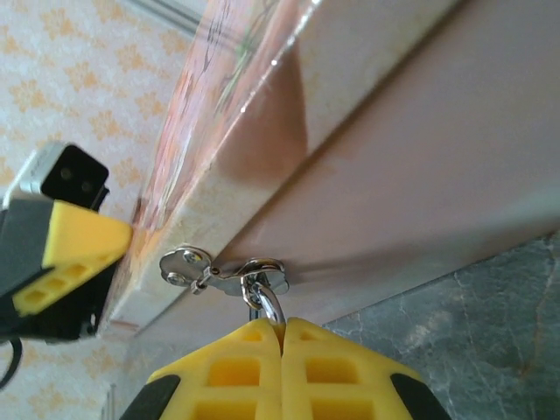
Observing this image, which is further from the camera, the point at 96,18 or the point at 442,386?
the point at 96,18

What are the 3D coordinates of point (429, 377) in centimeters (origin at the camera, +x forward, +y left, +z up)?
(10.4, -4.5, -5.2)

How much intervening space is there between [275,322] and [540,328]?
2.54 inches

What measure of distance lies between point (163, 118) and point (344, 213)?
0.686m

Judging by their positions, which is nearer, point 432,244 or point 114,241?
point 432,244

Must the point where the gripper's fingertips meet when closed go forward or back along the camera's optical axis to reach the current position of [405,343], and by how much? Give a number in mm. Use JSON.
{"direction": "forward", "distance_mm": 21}

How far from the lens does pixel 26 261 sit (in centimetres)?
15.8

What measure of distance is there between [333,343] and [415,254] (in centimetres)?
3.6

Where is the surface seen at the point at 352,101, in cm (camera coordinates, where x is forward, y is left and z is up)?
(5.0, -1.0, 1.5)

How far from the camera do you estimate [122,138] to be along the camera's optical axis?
65.3 cm

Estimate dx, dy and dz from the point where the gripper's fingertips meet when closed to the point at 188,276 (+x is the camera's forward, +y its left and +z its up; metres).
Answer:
(0.005, 0.028, 0.015)

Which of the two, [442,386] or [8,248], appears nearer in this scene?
[442,386]

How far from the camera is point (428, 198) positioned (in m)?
0.072

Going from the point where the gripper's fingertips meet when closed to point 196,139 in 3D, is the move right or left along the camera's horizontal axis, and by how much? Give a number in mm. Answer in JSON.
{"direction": "left", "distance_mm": 22}

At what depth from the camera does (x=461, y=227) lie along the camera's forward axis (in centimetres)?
8.2

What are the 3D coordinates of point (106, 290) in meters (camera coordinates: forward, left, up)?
(0.234, 0.122, -0.058)

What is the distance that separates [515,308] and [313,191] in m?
0.065

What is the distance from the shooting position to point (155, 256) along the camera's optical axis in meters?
0.092

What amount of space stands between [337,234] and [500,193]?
36mm

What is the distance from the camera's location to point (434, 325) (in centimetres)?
10.7

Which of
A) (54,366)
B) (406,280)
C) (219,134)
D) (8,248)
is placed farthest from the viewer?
(54,366)

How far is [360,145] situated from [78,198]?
25.1 cm

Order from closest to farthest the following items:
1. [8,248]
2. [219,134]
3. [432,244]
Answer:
1. [219,134]
2. [432,244]
3. [8,248]

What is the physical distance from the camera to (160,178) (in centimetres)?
13.8

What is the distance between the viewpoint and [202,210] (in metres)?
0.072

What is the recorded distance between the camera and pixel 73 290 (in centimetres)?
22.1

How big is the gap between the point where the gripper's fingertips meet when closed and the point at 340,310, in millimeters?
50
